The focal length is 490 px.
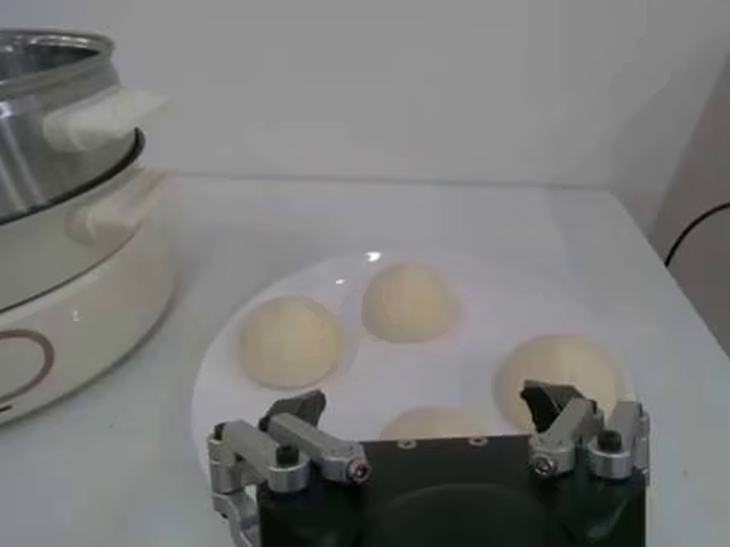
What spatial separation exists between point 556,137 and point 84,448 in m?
0.619

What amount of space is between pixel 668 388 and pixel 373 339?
0.239 m

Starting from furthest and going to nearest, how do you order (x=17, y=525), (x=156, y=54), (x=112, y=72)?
(x=156, y=54) → (x=112, y=72) → (x=17, y=525)

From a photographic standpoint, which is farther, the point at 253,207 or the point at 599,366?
the point at 253,207

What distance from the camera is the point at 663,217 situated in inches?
26.74

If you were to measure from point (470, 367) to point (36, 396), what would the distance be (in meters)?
0.328

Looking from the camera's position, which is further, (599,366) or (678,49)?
(678,49)

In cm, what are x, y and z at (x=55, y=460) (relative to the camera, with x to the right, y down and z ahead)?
(-20.6, 12.5, 33.7)

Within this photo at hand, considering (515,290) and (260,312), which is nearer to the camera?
(260,312)

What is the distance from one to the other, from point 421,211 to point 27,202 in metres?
0.426

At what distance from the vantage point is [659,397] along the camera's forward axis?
1.180 feet

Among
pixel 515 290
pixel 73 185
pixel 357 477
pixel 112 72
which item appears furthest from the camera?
pixel 515 290

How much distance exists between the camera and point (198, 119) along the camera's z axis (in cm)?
70.4

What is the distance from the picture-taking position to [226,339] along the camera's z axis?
15.81 inches

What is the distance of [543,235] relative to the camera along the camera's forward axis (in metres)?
0.576

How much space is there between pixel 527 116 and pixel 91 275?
532 millimetres

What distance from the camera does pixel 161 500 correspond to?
1.008 feet

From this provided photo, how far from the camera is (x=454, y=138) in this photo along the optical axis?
0.667 m

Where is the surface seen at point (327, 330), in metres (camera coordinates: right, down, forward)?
(-0.030, 0.048, 0.413)

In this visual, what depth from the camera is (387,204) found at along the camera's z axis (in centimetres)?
65.9

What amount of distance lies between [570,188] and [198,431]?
58.5 cm

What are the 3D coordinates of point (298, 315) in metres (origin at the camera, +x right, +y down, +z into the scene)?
(-0.055, 0.035, 0.412)

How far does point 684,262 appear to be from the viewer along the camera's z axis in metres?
0.676
